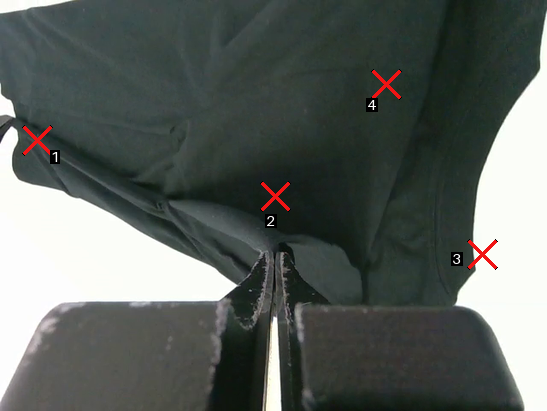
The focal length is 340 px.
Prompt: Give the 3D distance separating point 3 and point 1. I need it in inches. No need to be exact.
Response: 24

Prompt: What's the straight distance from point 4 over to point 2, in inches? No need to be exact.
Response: 5

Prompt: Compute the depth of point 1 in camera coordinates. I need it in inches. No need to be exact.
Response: 21

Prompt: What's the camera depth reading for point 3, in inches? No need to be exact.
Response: 9

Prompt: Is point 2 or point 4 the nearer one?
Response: point 4

